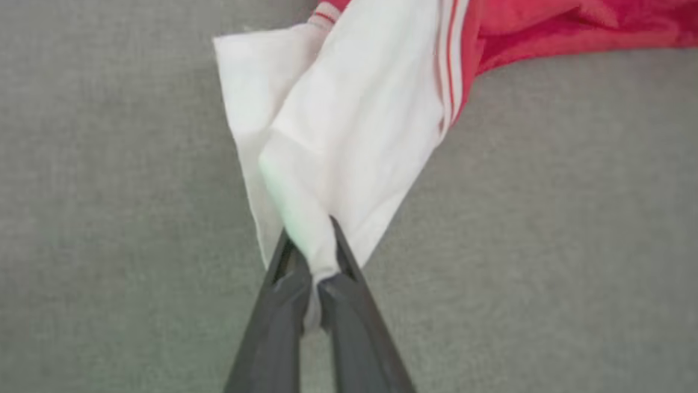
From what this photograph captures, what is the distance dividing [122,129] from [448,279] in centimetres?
16.2

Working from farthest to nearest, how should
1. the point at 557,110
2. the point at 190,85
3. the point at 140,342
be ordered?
the point at 557,110 → the point at 190,85 → the point at 140,342

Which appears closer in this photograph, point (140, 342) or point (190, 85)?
point (140, 342)

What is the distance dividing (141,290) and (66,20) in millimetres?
145

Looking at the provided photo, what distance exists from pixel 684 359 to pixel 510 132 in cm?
13.8

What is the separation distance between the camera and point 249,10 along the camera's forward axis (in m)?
0.188

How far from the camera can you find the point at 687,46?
236mm

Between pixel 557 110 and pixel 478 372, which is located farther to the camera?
pixel 557 110

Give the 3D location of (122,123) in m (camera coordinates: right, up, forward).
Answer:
(-0.105, 0.033, 0.160)

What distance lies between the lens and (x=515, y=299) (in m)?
0.175

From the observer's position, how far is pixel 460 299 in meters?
0.170

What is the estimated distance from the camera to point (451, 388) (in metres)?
0.163

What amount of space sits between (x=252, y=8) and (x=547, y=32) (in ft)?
0.521

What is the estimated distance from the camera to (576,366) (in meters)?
0.177

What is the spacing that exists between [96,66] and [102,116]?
0.029 meters

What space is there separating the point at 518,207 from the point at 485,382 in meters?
0.079

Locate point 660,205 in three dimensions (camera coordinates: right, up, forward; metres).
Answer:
(0.161, -0.004, 0.202)

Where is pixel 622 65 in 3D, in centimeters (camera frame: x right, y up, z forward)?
(15.9, 7.6, 22.0)

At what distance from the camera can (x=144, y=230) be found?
0.150 meters

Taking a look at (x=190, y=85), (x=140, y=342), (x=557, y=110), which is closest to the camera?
(x=140, y=342)

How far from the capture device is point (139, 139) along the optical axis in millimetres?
159

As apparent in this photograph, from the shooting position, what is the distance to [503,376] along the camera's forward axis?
0.553ft

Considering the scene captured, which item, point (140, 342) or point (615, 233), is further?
point (615, 233)
